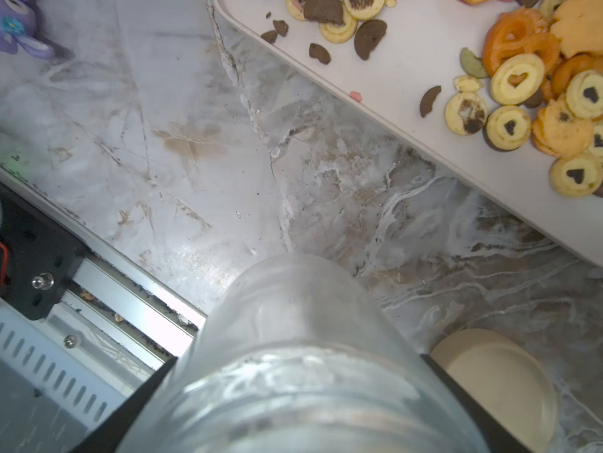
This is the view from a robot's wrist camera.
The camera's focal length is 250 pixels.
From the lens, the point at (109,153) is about 21.5 centimeters away.
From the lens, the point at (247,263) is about 20.6 centimeters away.
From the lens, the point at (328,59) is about 20.1 centimeters away.
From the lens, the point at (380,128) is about 20.1 centimeters away.
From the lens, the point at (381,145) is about 20.1 centimeters away.
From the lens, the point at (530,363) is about 17.5 centimeters away.
